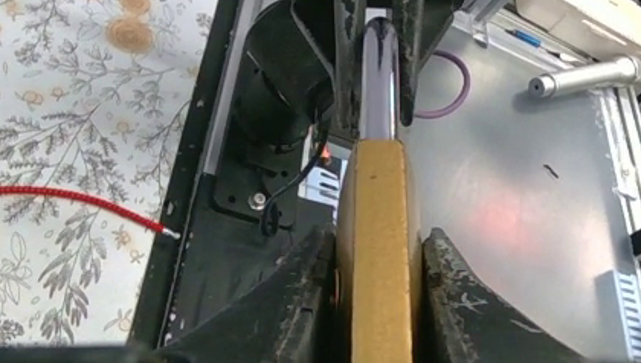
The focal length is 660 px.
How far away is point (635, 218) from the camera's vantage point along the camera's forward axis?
78.1cm

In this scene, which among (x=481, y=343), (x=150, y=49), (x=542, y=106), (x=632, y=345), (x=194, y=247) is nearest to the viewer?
(x=481, y=343)

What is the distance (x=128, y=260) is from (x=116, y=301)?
0.032m

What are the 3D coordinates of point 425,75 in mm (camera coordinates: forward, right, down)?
(734, 120, -120)

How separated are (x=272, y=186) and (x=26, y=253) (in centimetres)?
19.0

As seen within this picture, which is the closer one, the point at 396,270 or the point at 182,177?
the point at 396,270

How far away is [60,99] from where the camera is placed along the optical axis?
20.65 inches

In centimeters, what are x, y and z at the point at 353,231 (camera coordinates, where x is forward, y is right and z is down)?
(10.5, 0.6, 0.8)

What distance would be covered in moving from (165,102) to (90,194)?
0.108 metres

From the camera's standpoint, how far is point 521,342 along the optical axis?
0.263 ft

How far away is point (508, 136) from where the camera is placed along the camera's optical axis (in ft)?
2.454

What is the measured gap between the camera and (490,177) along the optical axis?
697 millimetres

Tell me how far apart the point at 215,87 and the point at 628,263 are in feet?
1.648

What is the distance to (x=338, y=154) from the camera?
62.0 centimetres

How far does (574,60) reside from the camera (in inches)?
35.62

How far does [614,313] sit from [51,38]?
0.604 meters

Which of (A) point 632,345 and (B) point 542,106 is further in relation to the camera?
(B) point 542,106

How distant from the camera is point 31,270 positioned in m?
0.453

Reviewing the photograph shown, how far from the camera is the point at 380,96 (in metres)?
0.141

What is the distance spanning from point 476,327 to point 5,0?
0.560 metres

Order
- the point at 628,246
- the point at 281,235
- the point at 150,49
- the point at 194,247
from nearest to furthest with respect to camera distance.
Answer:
1. the point at 194,247
2. the point at 281,235
3. the point at 150,49
4. the point at 628,246

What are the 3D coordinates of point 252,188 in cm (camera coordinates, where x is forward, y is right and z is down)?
(54.9, -5.4, 0.5)
